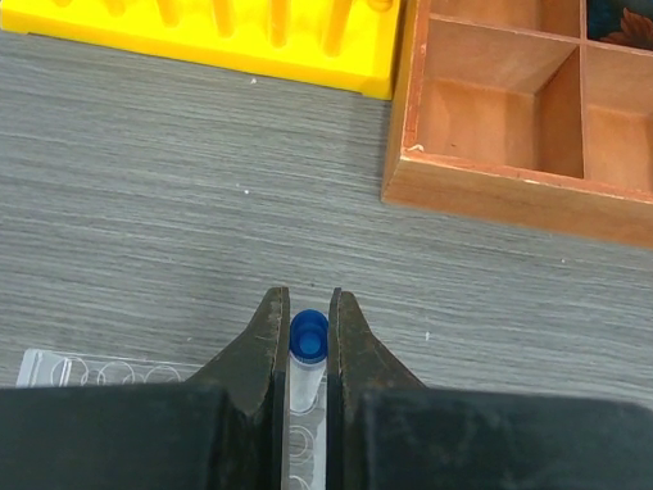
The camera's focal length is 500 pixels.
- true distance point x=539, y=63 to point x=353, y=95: 103 millimetres
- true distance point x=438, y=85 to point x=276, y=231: 131 millimetres
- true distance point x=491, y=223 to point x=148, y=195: 185 millimetres
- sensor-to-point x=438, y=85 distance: 296 millimetres
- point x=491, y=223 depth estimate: 274 millimetres
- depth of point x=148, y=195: 264 millimetres
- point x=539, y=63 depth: 277 millimetres
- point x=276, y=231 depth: 262 millimetres
